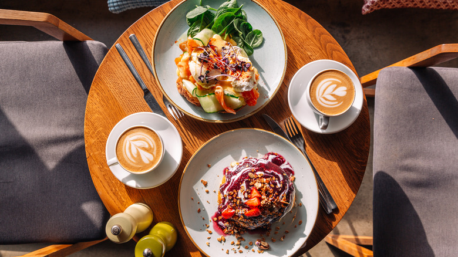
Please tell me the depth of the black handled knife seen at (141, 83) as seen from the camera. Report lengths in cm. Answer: 67.1 cm from the camera.
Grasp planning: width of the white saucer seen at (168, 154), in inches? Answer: About 5.7 in across.
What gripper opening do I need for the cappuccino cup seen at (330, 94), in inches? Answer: Around 3.5 in, I'd say.
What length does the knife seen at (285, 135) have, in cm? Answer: Best guess, 23.9 cm.
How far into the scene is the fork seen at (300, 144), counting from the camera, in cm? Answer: 66.1 cm.
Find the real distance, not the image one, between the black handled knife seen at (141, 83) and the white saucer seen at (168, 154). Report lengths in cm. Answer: It's about 16.2 cm.
